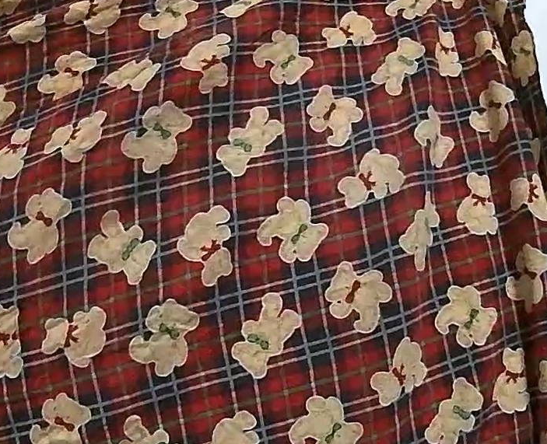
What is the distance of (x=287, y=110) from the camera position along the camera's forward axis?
0.553 meters

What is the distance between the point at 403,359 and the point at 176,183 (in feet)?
1.018

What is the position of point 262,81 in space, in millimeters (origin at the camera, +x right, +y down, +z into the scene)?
(-18, -169, 558)

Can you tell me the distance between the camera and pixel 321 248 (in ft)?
1.678

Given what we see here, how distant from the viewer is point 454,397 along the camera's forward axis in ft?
1.558

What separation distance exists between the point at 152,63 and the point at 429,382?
1.618 ft

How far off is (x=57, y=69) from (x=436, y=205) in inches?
19.93

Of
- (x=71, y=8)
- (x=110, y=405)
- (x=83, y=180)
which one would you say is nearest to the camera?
(x=110, y=405)

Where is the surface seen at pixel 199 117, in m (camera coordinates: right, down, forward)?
(-0.085, -0.119, 0.529)

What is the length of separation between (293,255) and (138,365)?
200 mm

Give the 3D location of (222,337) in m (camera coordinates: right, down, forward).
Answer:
(-0.054, 0.116, 0.483)

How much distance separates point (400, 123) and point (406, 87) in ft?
0.174

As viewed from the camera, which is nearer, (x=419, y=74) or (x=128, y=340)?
(x=128, y=340)

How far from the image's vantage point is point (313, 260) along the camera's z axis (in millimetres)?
508

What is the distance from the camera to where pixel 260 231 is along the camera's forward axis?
1.689 ft

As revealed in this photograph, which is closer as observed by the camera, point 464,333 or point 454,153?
point 464,333

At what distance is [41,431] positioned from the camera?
429mm

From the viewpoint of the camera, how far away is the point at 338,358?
0.478m

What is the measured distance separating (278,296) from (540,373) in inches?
12.44

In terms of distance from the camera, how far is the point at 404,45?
22.94 inches

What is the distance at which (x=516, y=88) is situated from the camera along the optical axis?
573 mm

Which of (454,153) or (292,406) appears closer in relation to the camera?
(292,406)

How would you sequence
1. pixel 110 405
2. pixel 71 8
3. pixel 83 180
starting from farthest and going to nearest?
pixel 71 8 → pixel 83 180 → pixel 110 405
